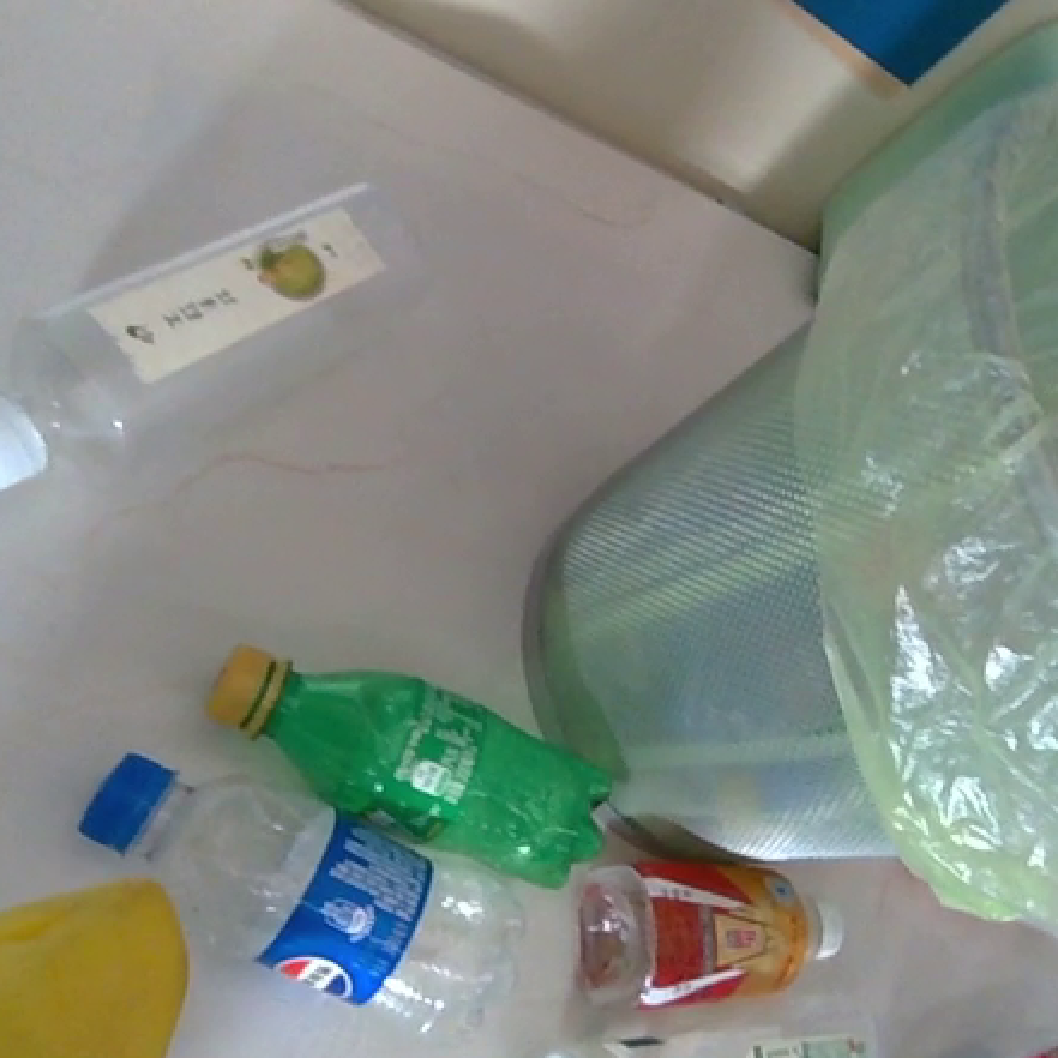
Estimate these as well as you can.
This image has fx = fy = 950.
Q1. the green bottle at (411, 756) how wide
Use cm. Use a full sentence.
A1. The width across the green bottle at (411, 756) works out to 5 centimeters.

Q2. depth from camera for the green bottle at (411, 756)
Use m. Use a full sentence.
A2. In this image, the depth of the green bottle at (411, 756) is roughly 0.34 meters.

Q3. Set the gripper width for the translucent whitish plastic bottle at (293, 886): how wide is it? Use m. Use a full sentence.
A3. From the image, the width of the translucent whitish plastic bottle at (293, 886) is estimated at 0.05 meters.

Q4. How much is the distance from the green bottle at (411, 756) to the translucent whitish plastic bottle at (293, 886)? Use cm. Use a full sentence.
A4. The direct distance between the green bottle at (411, 756) and the translucent whitish plastic bottle at (293, 886) works out to 6 centimeters.

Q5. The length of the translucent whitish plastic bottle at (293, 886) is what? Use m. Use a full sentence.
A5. At its longest, the translucent whitish plastic bottle at (293, 886) measures roughly 0.16 meters.

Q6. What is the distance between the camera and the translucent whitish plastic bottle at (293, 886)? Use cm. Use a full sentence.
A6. The z-distance from the camera to the translucent whitish plastic bottle at (293, 886) is 31 centimeters.

